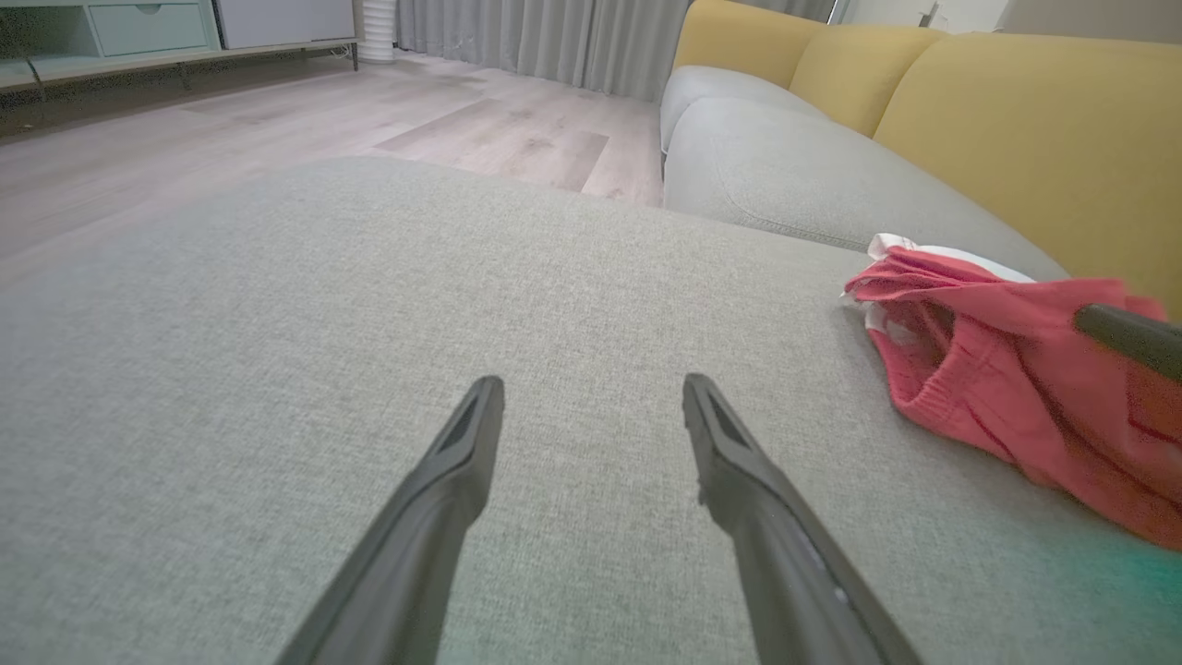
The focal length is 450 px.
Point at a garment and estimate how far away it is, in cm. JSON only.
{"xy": [1007, 369], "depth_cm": 18.8}
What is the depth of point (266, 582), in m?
0.127
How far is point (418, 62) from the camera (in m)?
2.930
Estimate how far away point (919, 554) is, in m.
0.161
